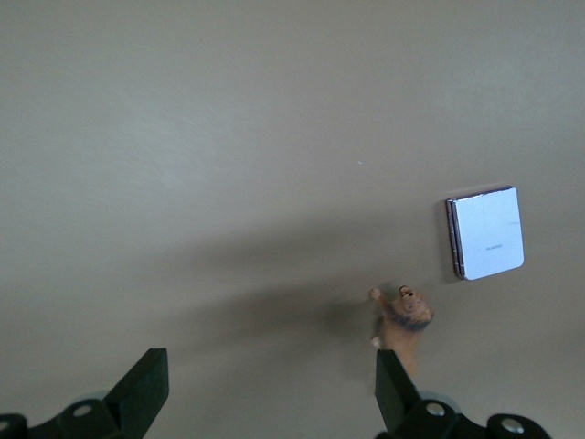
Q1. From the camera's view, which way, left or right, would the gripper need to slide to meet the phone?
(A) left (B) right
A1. (B) right

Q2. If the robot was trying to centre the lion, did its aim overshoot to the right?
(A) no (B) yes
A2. (A) no

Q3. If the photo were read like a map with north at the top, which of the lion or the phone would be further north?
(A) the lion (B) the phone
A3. (B) the phone

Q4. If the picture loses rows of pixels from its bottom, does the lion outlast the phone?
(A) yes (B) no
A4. (B) no

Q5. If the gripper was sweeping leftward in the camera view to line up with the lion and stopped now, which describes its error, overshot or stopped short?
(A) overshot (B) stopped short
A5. (A) overshot

